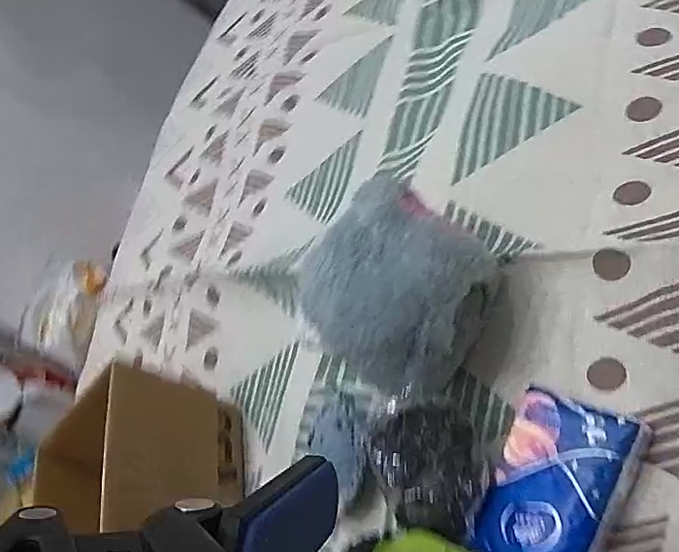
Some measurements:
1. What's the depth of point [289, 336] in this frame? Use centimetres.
46.6 cm
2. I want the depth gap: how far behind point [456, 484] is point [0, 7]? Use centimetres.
120.7 cm
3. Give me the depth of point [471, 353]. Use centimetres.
33.5 cm
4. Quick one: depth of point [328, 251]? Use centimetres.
29.7 cm
